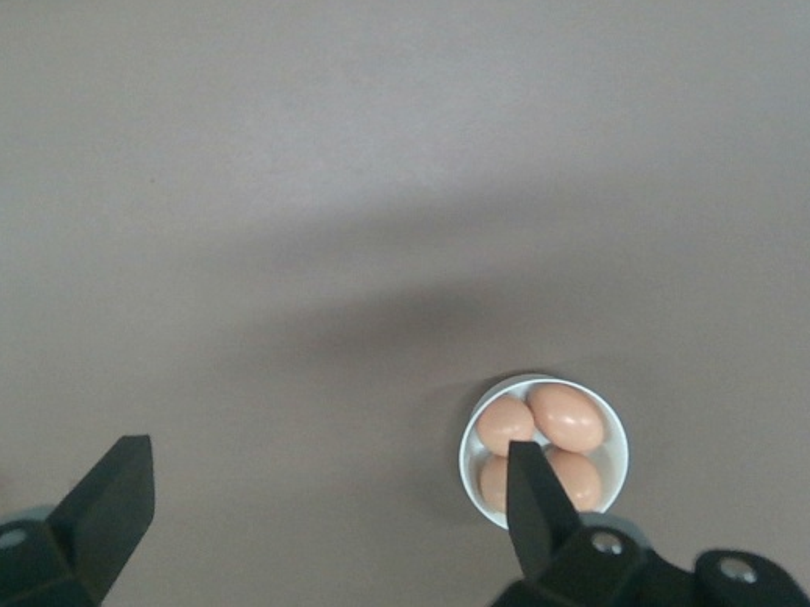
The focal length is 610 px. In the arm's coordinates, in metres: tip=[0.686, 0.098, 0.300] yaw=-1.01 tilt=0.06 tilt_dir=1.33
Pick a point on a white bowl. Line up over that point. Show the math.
White bowl: pixel (609, 457)
Where the gripper would land: (374, 284)
Gap right in the image ≈ 0.171 m
Gap up in the image ≈ -0.128 m
Image right, in the arm's axes = (cos(yaw), sin(yaw)) = (cos(-1.01), sin(-1.01)) = (0.532, -0.847)
Image up, in the arm's axes = (-sin(yaw), cos(yaw)) = (0.847, 0.532)
Move = gap right * image right + gap up * image up = 0.171 * (0.532, -0.847) + (-0.128) * (0.847, 0.532) = (-0.017, -0.213) m
New position = tip + move = (0.686, 0.098) + (-0.017, -0.213) = (0.669, -0.115) m
Distance to move = sqrt((-0.017)^2 + (-0.213)^2) = 0.214 m
Lined up to begin with (within 0.02 m)? 0.214 >= 0.02, so no
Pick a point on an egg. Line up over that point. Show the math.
Egg: pixel (567, 415)
Where the gripper would land: (374, 284)
Gap right in the image ≈ 0.136 m
Gap up in the image ≈ -0.089 m
Image right, in the arm's axes = (cos(yaw), sin(yaw)) = (cos(-1.01), sin(-1.01)) = (0.532, -0.847)
Image up, in the arm's axes = (-sin(yaw), cos(yaw)) = (0.847, 0.532)
Move = gap right * image right + gap up * image up = 0.136 * (0.532, -0.847) + (-0.089) * (0.847, 0.532) = (-0.003, -0.163) m
New position = tip + move = (0.686, 0.098) + (-0.003, -0.163) = (0.683, -0.065) m
Distance to move = sqrt((-0.003)^2 + (-0.163)^2) = 0.163 m
Lined up to begin with (within 0.02 m)? 0.163 >= 0.02, so no
